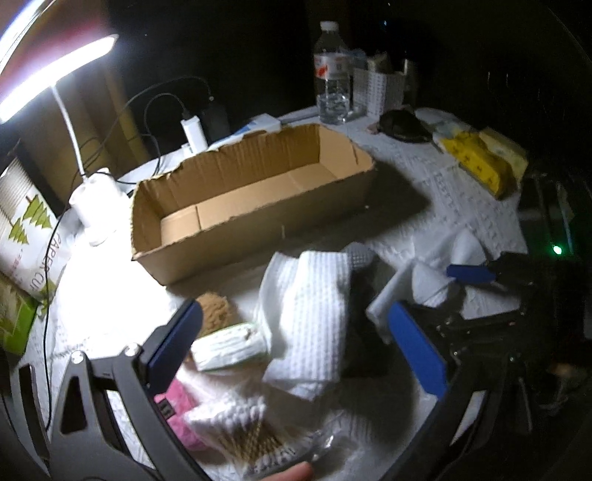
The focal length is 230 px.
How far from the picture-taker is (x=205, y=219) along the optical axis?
272mm

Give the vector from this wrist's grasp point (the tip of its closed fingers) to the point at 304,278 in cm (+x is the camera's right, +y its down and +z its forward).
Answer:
(0.8, -0.7, 3.0)

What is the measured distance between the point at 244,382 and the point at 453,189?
1.231 ft

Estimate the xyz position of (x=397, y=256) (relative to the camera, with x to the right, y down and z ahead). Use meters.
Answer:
(0.114, 0.019, 0.229)

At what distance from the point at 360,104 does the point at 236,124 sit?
294 millimetres

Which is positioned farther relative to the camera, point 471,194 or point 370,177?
point 471,194

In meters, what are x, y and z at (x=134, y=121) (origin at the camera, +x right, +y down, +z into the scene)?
(-0.391, -0.289, 0.396)

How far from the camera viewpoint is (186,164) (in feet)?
0.819

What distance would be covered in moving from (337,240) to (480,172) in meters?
0.302

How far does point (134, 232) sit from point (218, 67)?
1.519 feet

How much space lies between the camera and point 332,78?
1.128 ft

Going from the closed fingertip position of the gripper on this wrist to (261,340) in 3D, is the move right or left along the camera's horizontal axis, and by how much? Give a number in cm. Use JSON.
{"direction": "left", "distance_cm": 1.9}

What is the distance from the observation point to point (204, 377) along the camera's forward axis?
16.2 centimetres

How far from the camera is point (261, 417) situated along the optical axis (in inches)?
4.42

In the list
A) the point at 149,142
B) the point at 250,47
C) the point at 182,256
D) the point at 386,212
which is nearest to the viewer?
the point at 182,256

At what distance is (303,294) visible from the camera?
15.0 cm

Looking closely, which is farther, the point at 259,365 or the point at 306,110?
the point at 306,110

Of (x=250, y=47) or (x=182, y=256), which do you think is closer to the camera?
(x=182, y=256)

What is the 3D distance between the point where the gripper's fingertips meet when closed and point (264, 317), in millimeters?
24

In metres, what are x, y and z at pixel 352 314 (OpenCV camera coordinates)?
(0.044, 0.057, 0.161)

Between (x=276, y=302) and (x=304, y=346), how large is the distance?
0.039 meters

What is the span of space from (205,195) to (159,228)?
0.255 ft

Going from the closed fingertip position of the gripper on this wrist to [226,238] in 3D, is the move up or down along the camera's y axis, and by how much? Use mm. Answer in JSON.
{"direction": "up", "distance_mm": 35}

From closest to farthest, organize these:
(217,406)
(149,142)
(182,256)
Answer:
(217,406), (182,256), (149,142)

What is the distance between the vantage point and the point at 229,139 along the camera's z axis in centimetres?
36.6

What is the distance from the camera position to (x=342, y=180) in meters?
0.205

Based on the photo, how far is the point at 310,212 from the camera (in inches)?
8.87
